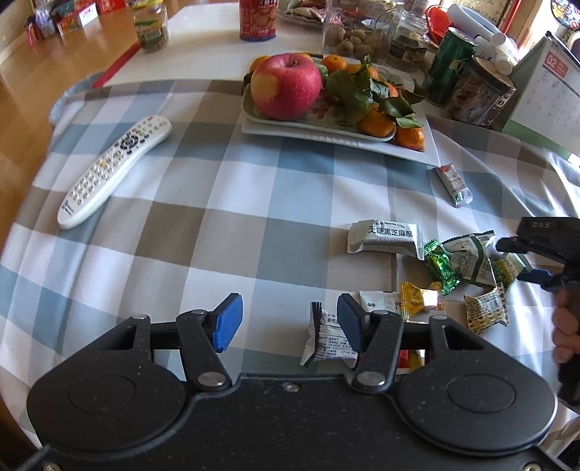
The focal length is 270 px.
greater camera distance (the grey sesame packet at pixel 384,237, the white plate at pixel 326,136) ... white plate
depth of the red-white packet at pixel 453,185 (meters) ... 0.289
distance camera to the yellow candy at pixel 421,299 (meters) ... 0.220
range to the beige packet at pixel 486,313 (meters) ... 0.217
